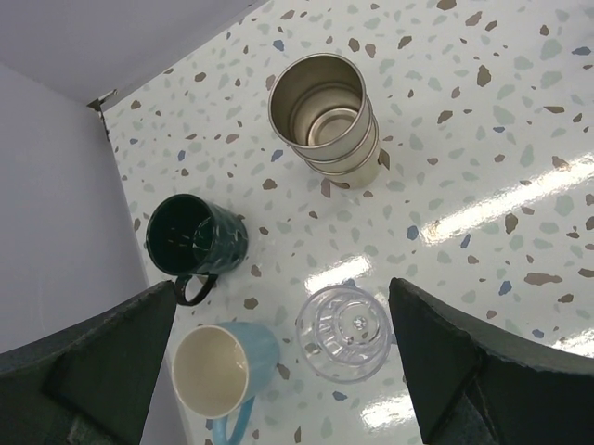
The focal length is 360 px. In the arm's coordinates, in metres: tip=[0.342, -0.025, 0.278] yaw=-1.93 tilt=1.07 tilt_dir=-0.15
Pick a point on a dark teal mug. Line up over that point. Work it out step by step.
Dark teal mug: pixel (193, 236)
Going straight down, the gripper lands at: (376, 290)
Error right in the image ≈ -0.226 m
Error up in the image ≈ 0.066 m
Image right, in the arm's axes = (cos(yaw), sin(yaw)) = (cos(-1.93), sin(-1.93)) = (-0.352, -0.936)
Image up, in the arm's axes = (-sin(yaw), cos(yaw)) = (0.936, -0.352)
Move = error right × image right + error up × image up = -0.226 × (-0.352, -0.936) + 0.066 × (0.936, -0.352) = (0.141, 0.188) m
New position = tip + move = (0.342, -0.025) + (0.141, 0.188) = (0.483, 0.163) m
Distance to move = √(0.141² + 0.188²) = 0.235 m
Lined up before the move (within 0.02 m)? 0.235 ≥ 0.02, so no
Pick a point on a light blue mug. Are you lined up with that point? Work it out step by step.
Light blue mug: pixel (224, 372)
Going straight down, the gripper lands at: (376, 290)
Error right in the image ≈ -0.158 m
Error up in the image ≈ -0.087 m
Image right, in the arm's axes = (cos(yaw), sin(yaw)) = (cos(-1.93), sin(-1.93)) = (-0.352, -0.936)
Image up, in the arm's axes = (-sin(yaw), cos(yaw)) = (0.936, -0.352)
Move = error right × image right + error up × image up = -0.158 × (-0.352, -0.936) + (-0.087) × (0.936, -0.352) = (-0.026, 0.179) m
New position = tip + move = (0.342, -0.025) + (-0.026, 0.179) = (0.316, 0.154) m
Distance to move = √((-0.026)² + 0.179²) = 0.181 m
Lined up (within 0.02 m)? 0.181 ≥ 0.02, so no
